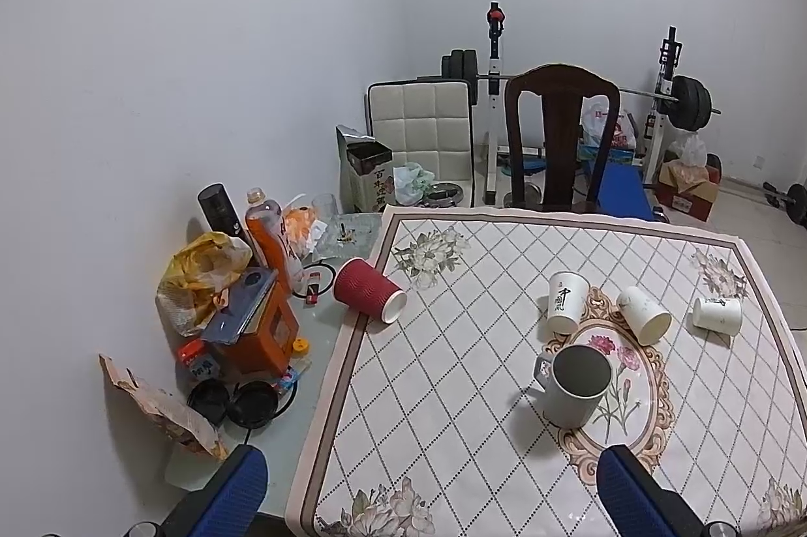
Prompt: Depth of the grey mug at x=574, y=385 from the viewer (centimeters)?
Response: 50.8 centimeters

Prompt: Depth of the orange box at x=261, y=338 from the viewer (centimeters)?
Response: 56.7 centimeters

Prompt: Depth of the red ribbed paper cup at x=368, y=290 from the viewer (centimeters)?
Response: 65.5 centimeters

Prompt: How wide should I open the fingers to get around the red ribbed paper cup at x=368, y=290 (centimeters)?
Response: 7.5 centimeters

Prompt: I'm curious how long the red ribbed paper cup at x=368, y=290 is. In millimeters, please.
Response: 126 millimeters

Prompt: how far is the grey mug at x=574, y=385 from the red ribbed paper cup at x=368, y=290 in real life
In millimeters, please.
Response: 356 millimeters

